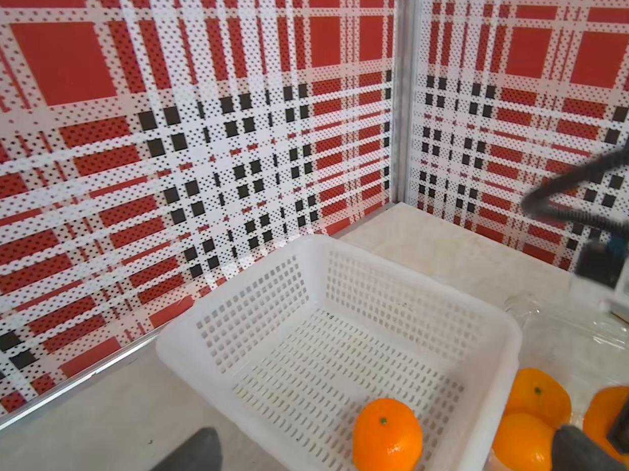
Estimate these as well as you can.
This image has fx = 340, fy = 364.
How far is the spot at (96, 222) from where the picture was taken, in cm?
50.6
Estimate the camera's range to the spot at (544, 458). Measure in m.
0.273
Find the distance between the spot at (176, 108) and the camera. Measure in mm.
513
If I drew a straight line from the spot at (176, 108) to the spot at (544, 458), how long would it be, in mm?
579
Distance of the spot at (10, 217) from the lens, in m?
0.450
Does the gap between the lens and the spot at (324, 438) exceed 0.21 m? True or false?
True.
